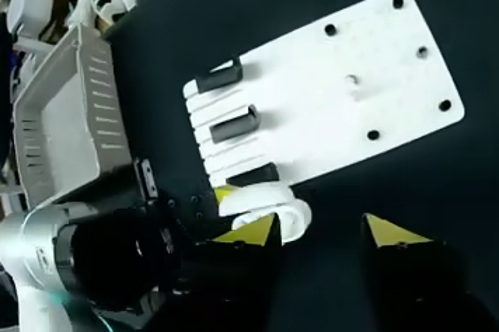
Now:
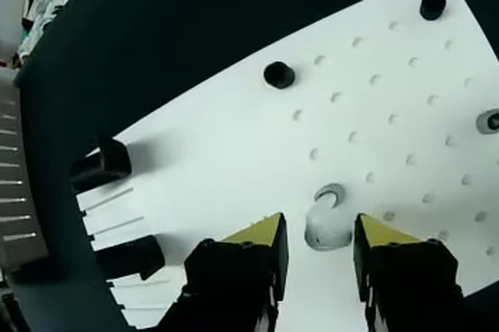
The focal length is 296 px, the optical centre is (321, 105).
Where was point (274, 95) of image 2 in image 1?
[327, 39]
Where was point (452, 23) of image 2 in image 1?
[407, 11]
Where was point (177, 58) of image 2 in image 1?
[271, 22]
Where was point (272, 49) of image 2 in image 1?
[326, 19]
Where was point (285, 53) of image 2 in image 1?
[332, 21]
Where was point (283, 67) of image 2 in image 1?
[333, 27]
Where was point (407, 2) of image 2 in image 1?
[386, 1]
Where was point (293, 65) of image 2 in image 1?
[337, 26]
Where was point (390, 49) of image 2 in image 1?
[378, 22]
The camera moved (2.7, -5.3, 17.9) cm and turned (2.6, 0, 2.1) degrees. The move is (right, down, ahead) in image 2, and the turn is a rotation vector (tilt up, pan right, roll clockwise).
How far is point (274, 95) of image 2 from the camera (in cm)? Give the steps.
Same point in image 1: (327, 39)
Lens distortion: small
With the camera's turn undone = (327, 39) rotated by (-2.6, 0, -2.1) degrees = (325, 53)
Parallax in x = 325 - 274 = 51 px
Pixels from centre = 325 - 321 = 4 px
Depth = (focal length * move right - pixels from centre * move ahead) / parallax = (296 * 2.7 - 4 * 17.9) / 51 = (799.2 - 71.6) / 51 = 727.6 / 51 = 14.3 cm
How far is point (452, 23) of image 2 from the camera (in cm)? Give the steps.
Same point in image 1: (407, 11)
Lens distortion: too large to triangulate
Estimated depth ≈ 13.1 cm
